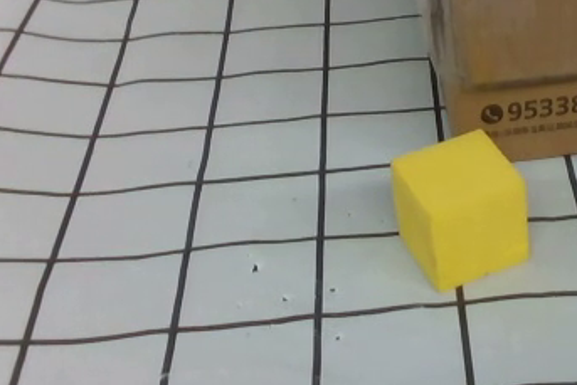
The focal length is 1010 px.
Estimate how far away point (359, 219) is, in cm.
38.9
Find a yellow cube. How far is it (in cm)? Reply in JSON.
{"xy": [460, 209], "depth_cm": 33.3}
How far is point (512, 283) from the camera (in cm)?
35.6
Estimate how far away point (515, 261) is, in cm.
36.1
